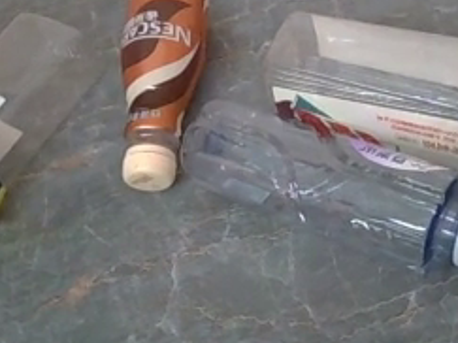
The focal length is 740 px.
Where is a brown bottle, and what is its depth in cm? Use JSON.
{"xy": [163, 57], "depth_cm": 47.3}
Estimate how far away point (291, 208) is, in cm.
40.6
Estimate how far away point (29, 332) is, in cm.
42.9
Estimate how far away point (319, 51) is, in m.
0.41
